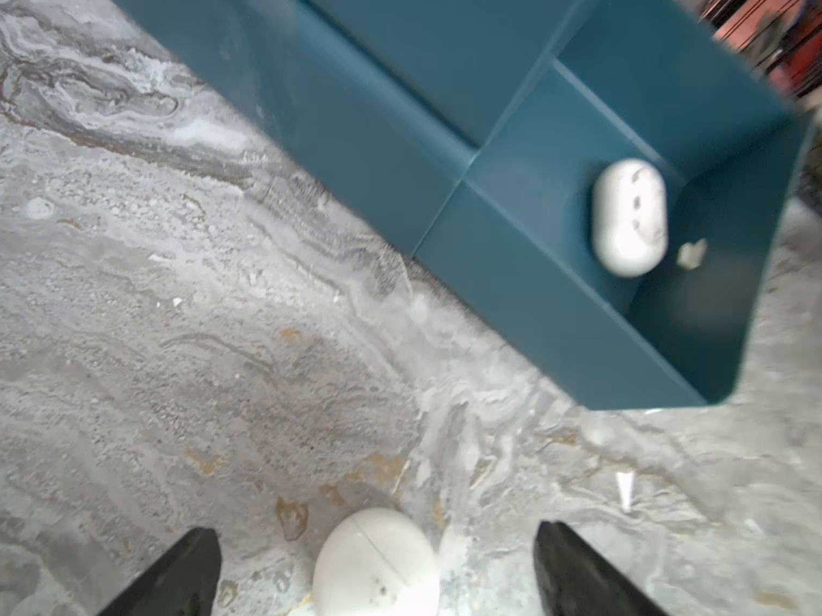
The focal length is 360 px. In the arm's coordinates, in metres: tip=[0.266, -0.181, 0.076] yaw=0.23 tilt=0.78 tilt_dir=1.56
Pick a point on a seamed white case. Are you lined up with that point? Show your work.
Seamed white case: pixel (376, 573)
Spot straight below the gripper: (343, 500)
Error right in the picture ≈ 0.009 m
Error up in the picture ≈ -0.022 m
Picture right, in the arm's axes = (cos(yaw), sin(yaw)) = (cos(0.23), sin(0.23)) = (0.974, 0.228)
Picture up, in the arm's axes = (-sin(yaw), cos(yaw)) = (-0.228, 0.974)
Move = error right × picture right + error up × picture up = 0.009 × (0.974, 0.228) + (-0.022) × (-0.228, 0.974) = (0.014, -0.019) m
Goal = tip + move = (0.266, -0.181) + (0.014, -0.019) = (0.280, -0.200) m
Distance to move = √(0.014² + (-0.019)²) = 0.024 m
Lined up (within 0.02 m)? 0.024 ≥ 0.02, so no
